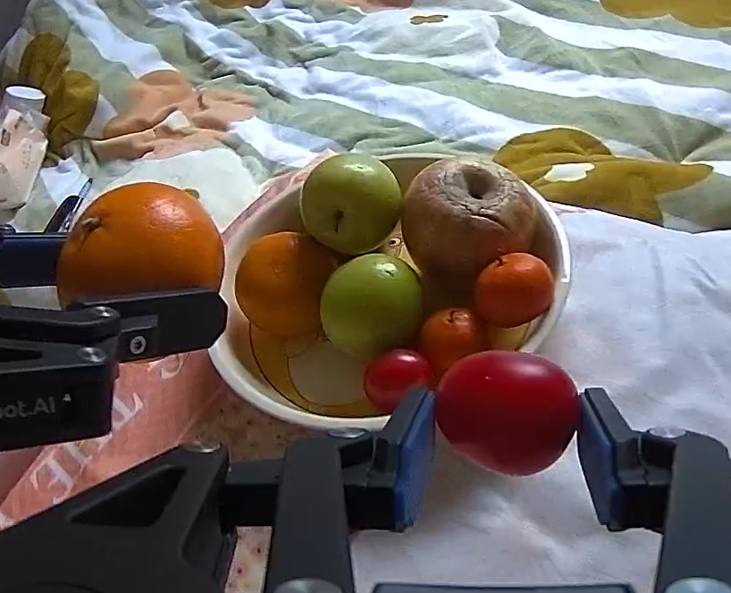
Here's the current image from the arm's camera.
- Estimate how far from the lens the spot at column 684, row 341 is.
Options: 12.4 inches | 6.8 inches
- 12.4 inches
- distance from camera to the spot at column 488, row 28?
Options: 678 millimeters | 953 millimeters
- 953 millimeters
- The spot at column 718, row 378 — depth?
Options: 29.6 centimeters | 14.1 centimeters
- 29.6 centimeters
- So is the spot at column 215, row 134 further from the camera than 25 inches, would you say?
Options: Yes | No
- Yes
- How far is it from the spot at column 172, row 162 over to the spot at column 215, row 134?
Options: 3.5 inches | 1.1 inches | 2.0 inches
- 3.5 inches
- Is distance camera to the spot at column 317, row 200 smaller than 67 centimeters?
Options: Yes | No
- Yes
